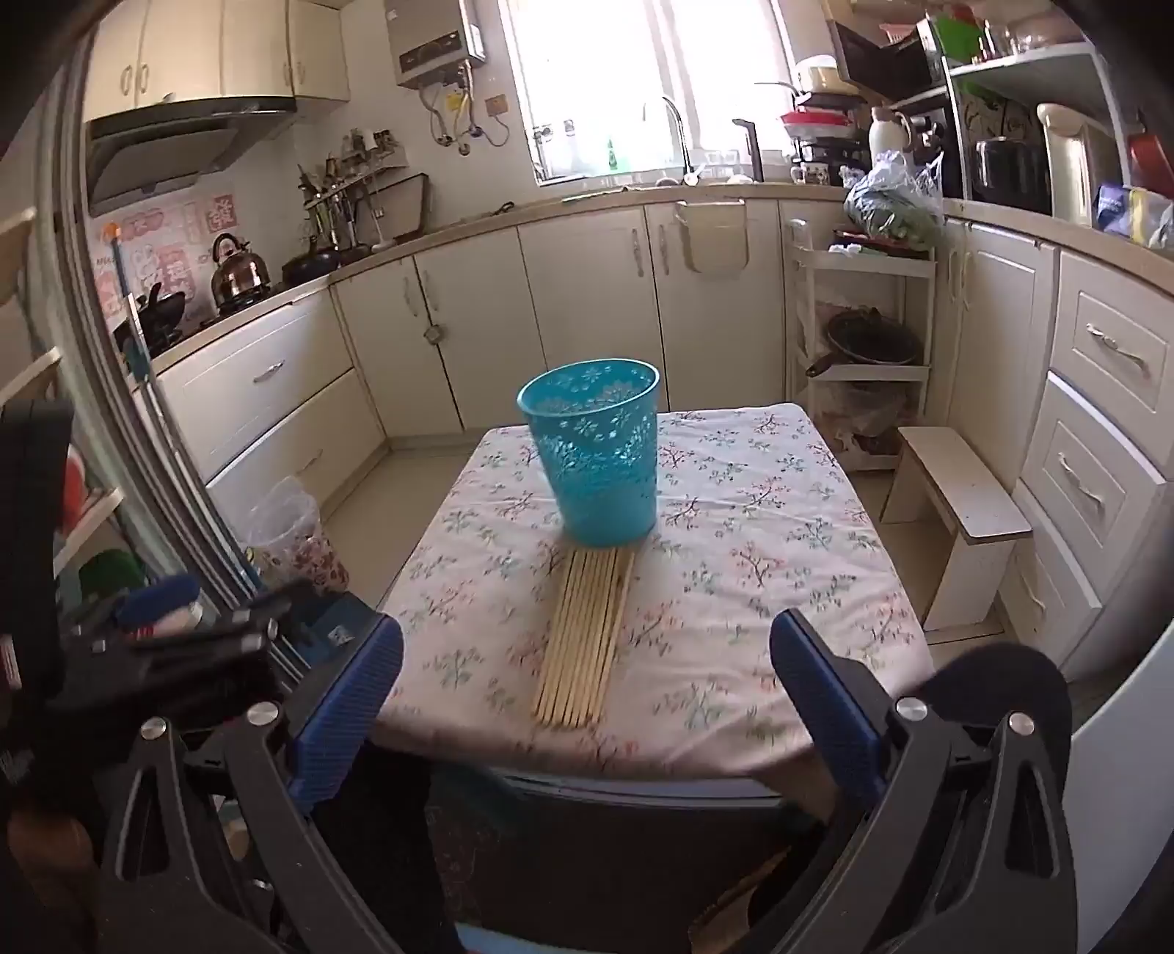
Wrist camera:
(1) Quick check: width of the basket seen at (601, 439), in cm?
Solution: roughly 10.8 centimeters
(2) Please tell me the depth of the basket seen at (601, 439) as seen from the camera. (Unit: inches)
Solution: roughly 14.9 inches
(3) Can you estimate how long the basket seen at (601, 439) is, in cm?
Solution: roughly 19.3 centimeters
